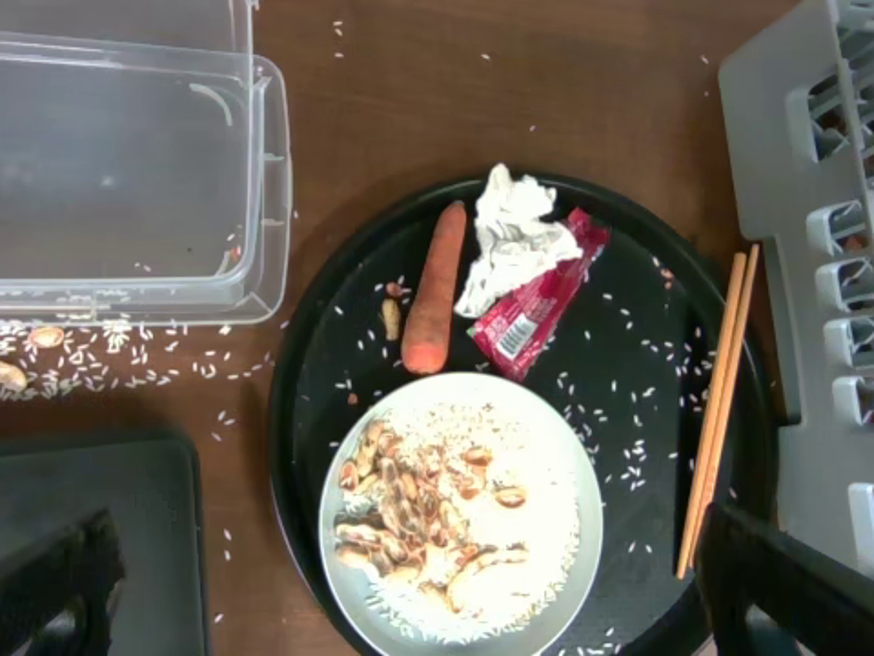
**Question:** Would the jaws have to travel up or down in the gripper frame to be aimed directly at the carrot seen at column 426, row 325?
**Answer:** In the tool frame, pointing straight at the carrot seen at column 426, row 325 requires the gripper to move down.

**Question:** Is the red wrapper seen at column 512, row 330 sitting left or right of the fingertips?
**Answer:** I'm going with right.

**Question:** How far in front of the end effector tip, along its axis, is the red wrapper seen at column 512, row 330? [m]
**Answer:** Still 0.302 m.

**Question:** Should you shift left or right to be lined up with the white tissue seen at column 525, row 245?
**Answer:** Hmm, right.

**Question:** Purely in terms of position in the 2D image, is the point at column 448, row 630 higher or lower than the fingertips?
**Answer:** The point at column 448, row 630 is lower in the 2D image.

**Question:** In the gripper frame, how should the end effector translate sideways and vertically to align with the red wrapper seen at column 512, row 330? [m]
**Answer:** Aligning the claw with the red wrapper seen at column 512, row 330 in the gripper frame takes 0.069 m right and 0.112 m down.

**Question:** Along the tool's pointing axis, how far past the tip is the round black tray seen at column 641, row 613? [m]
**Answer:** 0.210 m ahead.

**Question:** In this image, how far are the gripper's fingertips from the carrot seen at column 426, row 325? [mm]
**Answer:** Looks like 290 mm.

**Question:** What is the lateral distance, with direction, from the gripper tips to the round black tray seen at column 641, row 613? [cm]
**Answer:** 15.9 cm right.

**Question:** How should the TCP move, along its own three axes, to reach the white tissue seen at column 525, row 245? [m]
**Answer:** You'd move 0.076 m right, 0.056 m down and 0.322 m forward.

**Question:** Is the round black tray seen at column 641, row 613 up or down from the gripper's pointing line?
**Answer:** Move the gripper down.

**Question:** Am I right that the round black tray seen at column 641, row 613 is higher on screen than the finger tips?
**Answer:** No.

